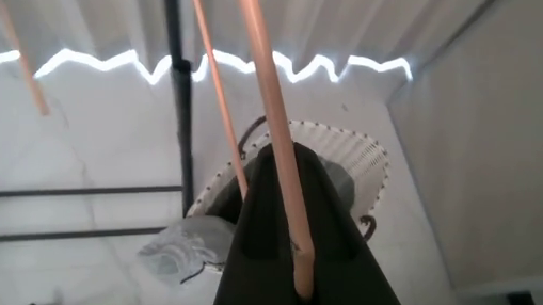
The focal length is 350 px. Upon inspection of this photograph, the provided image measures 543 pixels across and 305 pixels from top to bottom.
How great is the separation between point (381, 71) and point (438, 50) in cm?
30.7

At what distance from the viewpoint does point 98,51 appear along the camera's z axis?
128.4cm

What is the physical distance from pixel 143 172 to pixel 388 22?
109.4 centimetres

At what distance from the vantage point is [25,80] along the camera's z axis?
4.005 ft

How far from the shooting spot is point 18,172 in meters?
1.098

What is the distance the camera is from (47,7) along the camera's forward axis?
1.101 metres

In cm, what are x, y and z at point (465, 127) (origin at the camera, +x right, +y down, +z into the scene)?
(66.2, -8.5, 120.3)

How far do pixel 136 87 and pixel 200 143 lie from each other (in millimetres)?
350

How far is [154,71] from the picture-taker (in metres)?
1.369

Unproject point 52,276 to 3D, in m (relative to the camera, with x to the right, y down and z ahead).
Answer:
(-0.669, 0.380, 0.996)

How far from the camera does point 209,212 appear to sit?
2.647 feet

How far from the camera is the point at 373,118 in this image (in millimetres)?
1508

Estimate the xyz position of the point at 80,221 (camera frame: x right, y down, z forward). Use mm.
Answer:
(-622, 224, 1074)

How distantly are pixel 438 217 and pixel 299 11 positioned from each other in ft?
2.996

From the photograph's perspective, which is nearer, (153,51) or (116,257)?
(116,257)

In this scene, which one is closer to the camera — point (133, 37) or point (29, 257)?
point (29, 257)

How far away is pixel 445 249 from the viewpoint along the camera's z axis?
49.53 inches

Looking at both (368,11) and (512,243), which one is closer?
(512,243)

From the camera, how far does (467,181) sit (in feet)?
3.882

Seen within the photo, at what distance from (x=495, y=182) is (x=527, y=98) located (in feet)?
0.869

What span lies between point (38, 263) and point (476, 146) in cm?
144.6
